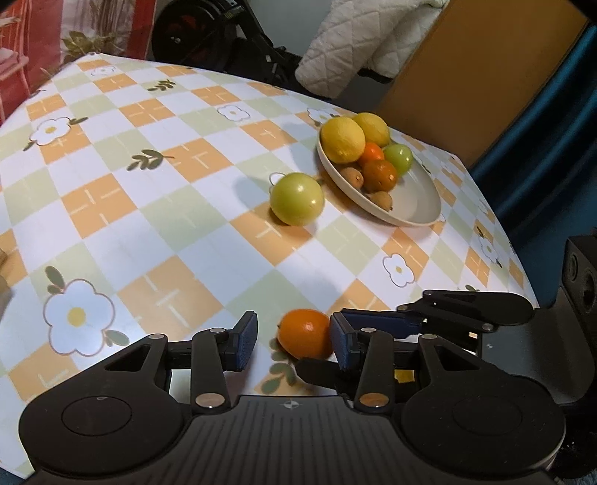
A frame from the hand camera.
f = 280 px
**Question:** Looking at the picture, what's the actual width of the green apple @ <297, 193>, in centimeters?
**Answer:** Something like 4.8cm.

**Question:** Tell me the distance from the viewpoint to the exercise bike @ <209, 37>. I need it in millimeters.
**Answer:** The exercise bike @ <209, 37> sits about 867mm away.

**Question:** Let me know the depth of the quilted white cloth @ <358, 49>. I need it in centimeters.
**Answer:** About 62.7cm from the camera.

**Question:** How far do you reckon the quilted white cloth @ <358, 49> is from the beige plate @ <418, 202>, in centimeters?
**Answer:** It comes to 57.3cm.

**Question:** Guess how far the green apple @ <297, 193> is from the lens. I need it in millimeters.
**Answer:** Approximately 227mm.

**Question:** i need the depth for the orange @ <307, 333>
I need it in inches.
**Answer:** 6.5in from the camera.

